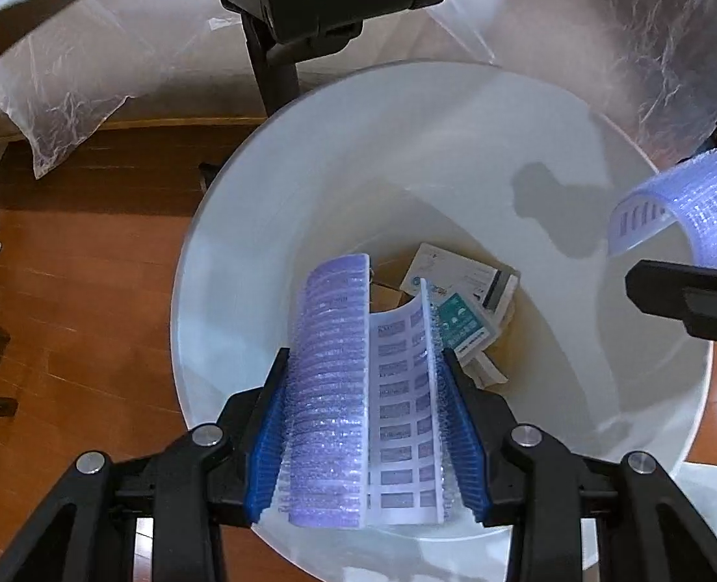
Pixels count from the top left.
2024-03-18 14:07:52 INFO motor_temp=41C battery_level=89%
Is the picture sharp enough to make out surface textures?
Yes, it is fairly sharp, and the surface textures show clearly.
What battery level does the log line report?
89%
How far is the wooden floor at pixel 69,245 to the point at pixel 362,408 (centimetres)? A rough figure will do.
about 111cm
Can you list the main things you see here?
Purple hair rollers, a white bin, small boxes, black gripper fingers, clear plastic, a wooden floor
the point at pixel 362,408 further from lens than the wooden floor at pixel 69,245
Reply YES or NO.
NO
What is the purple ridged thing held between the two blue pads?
A hair roller
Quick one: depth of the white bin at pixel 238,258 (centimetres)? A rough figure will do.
about 20cm
